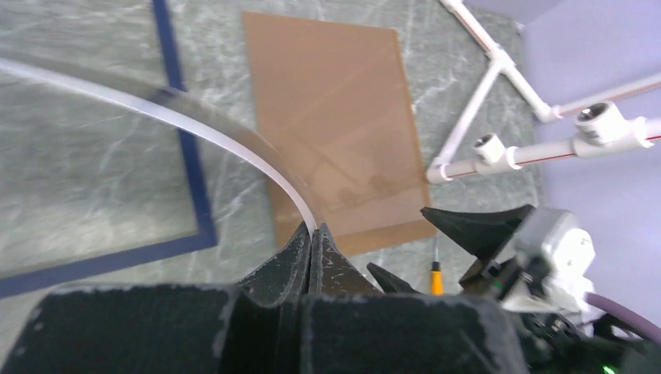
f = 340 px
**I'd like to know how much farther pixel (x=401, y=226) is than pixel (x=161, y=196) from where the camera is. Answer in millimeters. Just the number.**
155

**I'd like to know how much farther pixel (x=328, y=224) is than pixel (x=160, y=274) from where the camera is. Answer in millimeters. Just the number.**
109

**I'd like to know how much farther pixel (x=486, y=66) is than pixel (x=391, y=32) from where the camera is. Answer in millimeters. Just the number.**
110

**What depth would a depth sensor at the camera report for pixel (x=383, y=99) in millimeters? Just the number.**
621

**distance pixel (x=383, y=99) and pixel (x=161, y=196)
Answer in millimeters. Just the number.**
408

